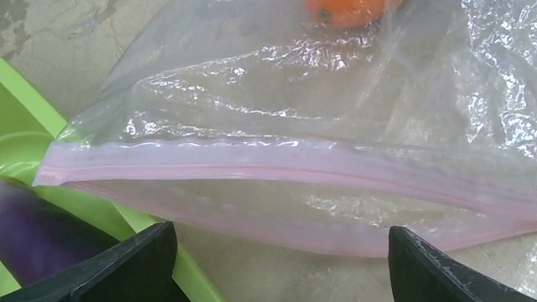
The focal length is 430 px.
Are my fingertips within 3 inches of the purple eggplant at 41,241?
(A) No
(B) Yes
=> A
